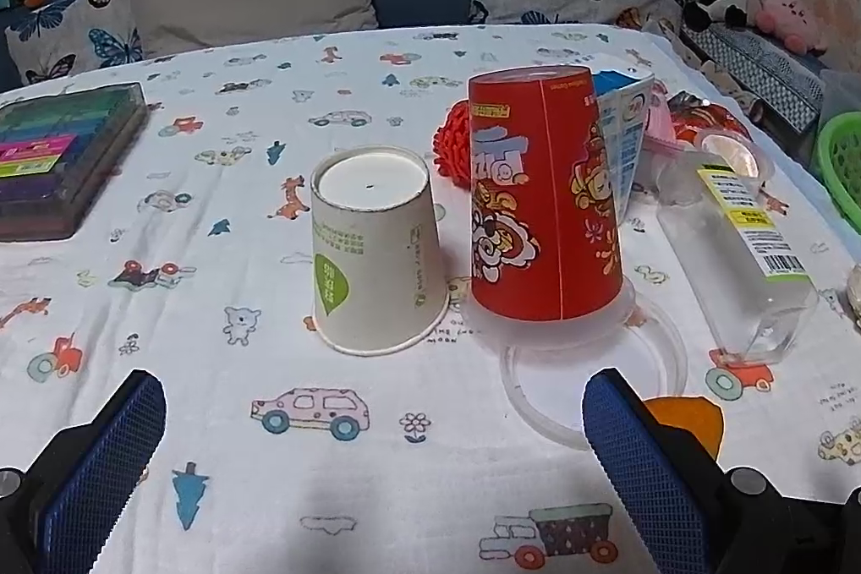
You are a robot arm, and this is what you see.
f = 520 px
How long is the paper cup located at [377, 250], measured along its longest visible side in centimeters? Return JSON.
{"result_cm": 10.1}
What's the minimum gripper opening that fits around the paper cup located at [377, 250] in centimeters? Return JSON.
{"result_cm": 5.7}
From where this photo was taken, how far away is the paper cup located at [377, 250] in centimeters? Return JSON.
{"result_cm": 22.0}
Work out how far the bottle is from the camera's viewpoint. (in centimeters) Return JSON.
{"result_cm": 20.5}
